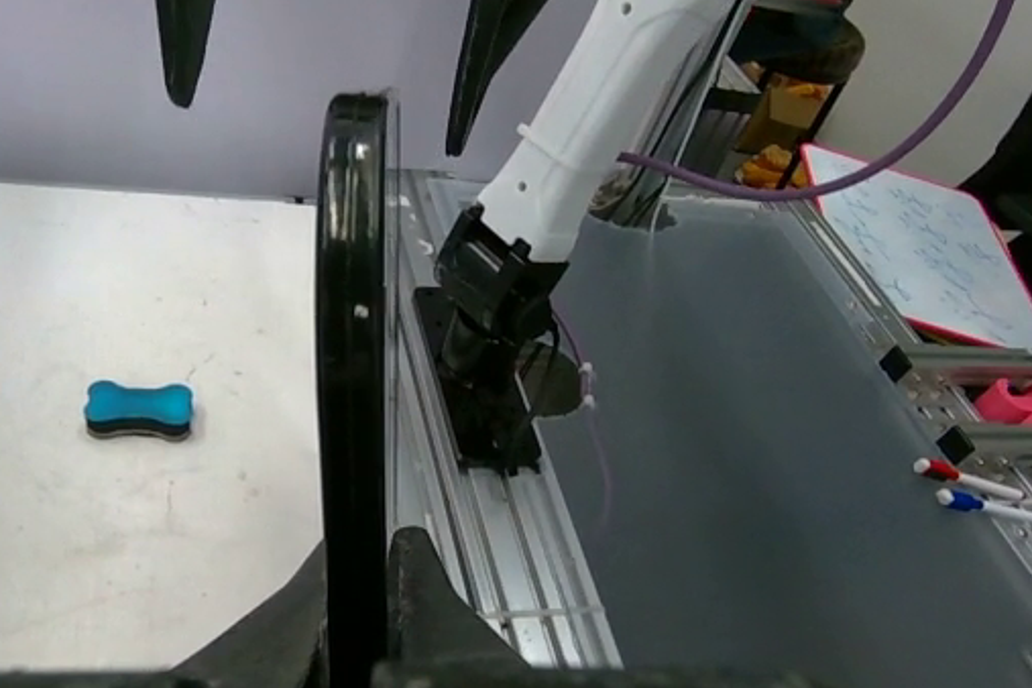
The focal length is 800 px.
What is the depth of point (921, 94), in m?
2.080
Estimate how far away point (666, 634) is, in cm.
56.8
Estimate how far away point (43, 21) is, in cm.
65.2
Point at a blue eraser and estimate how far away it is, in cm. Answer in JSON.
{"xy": [141, 410], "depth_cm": 56.4}
